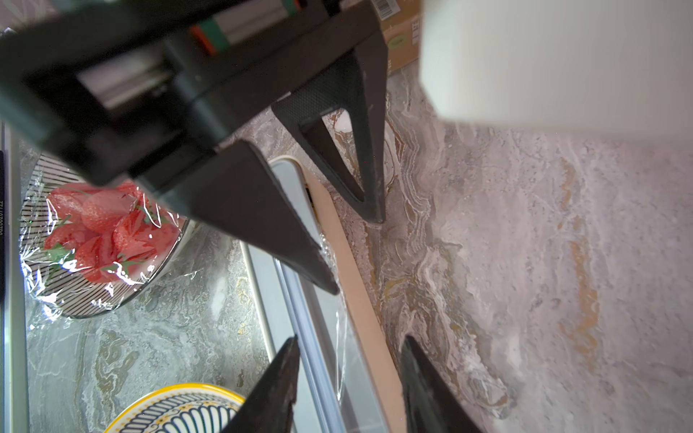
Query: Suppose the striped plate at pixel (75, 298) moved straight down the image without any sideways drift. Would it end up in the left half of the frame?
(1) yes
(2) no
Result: 1
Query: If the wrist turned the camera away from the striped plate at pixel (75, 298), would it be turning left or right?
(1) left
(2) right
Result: 2
